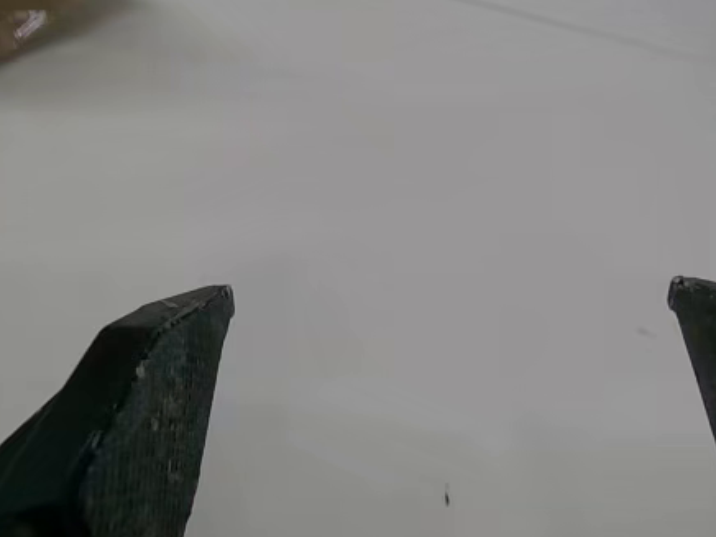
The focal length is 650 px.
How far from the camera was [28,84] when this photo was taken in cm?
22.5

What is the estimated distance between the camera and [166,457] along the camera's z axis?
7.8cm

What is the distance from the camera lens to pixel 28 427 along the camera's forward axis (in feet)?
0.221

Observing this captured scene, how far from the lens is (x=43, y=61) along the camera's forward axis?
23.4 centimetres

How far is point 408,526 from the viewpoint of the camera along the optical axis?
13.2 centimetres

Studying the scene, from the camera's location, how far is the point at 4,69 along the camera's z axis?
22.8 cm

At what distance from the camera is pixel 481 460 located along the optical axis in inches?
5.77

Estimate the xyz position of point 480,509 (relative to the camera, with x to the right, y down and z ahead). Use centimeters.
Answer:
(2.6, 5.1, 13.8)

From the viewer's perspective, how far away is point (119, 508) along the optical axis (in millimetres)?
67

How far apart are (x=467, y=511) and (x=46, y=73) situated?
202 millimetres

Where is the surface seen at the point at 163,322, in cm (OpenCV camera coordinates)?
(-2.4, 0.7, 8.2)

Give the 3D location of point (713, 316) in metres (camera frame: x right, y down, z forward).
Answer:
(0.051, 0.007, 0.090)

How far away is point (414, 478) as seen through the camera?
14.2 cm
